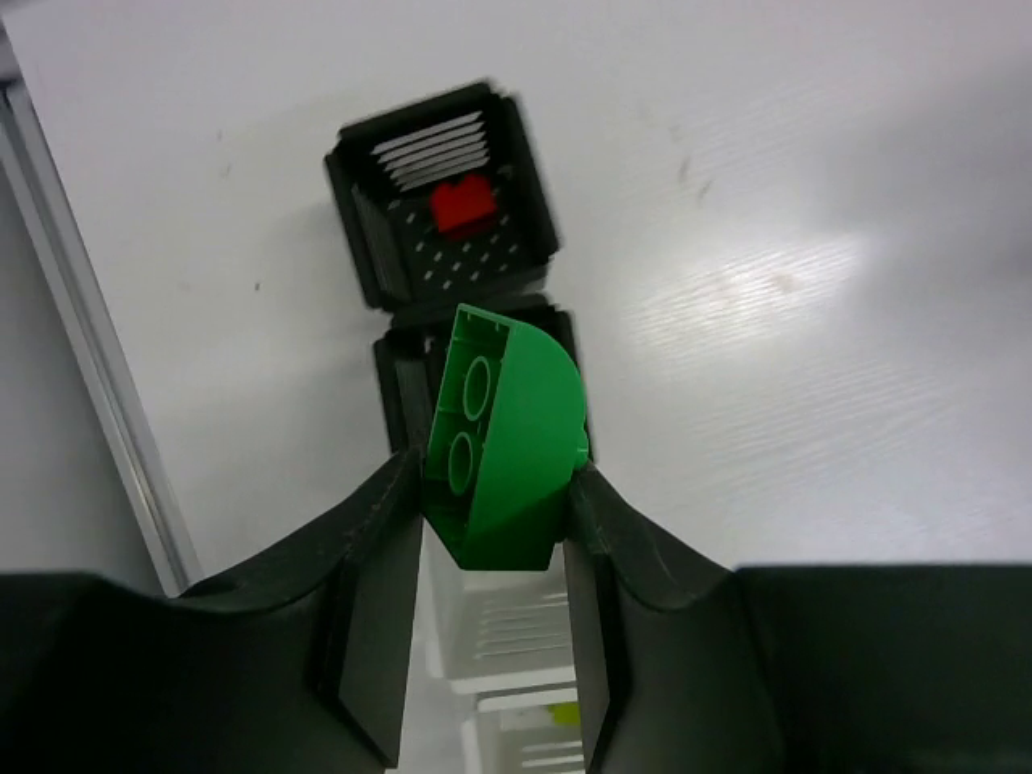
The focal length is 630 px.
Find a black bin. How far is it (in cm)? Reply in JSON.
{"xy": [389, 162], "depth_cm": 30.1}
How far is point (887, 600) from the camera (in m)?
0.033
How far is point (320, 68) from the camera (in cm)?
36.6
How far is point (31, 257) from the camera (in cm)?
39.1
